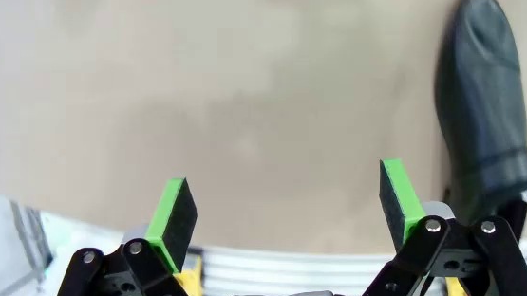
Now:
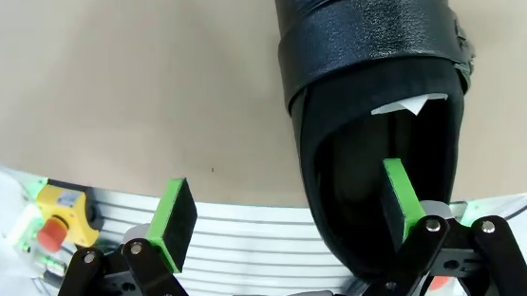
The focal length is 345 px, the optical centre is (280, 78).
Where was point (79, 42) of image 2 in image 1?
[301, 155]
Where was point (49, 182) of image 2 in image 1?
hidden
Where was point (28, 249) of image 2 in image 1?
out of view
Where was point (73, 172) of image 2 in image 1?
[260, 244]
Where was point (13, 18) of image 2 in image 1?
[237, 132]
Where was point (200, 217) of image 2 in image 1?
[301, 273]
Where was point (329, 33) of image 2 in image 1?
[495, 169]
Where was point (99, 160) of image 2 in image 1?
[290, 234]
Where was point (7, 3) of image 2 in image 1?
[231, 119]
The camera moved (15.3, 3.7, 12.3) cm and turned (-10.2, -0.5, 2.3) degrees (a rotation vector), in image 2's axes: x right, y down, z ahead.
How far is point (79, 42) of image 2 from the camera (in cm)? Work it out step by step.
Match in image 1: (301, 155)
Lens distortion: too large to triangulate
Estimated depth ≈ 19.6 cm
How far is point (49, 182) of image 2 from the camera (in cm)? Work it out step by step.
Match in image 1: hidden, so can't triangulate
Estimated depth ≈ 39.9 cm
